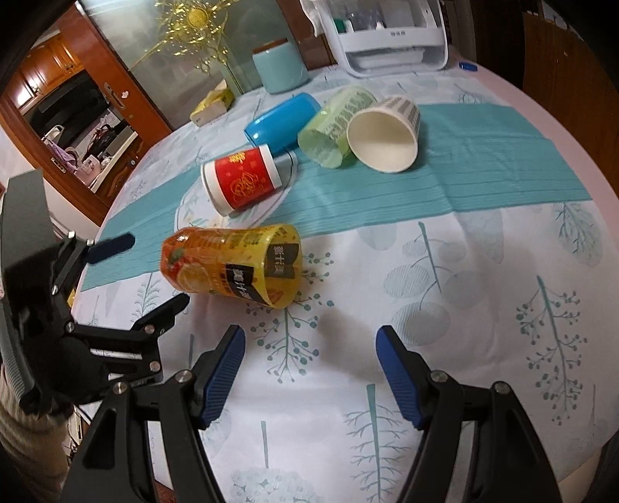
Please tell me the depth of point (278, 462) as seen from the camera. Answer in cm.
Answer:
13.1cm
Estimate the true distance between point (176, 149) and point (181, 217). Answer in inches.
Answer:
13.3in
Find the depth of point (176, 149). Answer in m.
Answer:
0.495m
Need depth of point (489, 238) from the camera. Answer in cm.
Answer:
15.9cm
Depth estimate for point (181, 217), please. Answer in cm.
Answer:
31.2cm
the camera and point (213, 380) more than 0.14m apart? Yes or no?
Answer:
No
